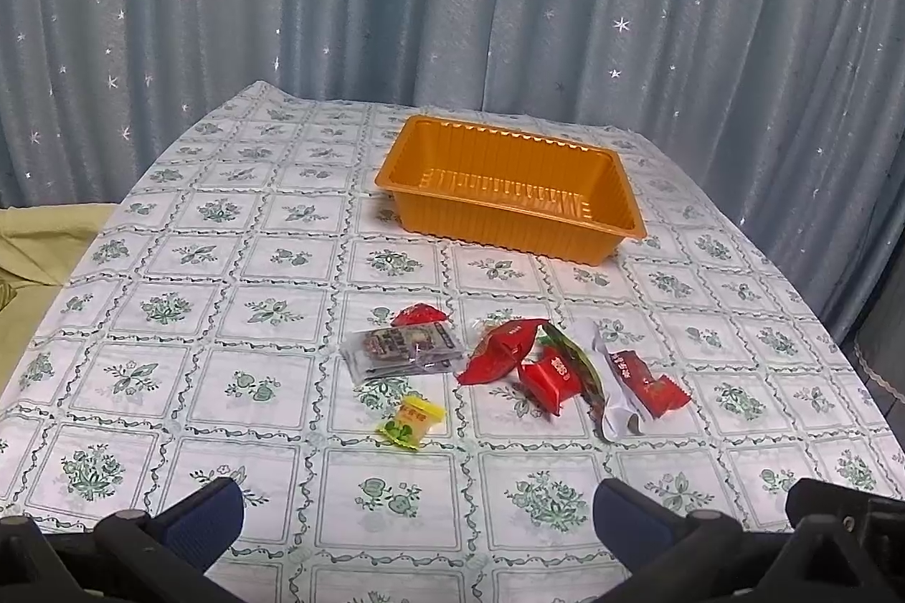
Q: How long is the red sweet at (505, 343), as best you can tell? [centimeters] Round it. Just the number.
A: 7
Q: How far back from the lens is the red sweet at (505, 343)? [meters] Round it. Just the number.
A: 0.37
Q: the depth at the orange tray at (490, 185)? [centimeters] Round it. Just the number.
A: 65
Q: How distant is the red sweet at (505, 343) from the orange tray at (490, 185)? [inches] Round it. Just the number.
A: 14
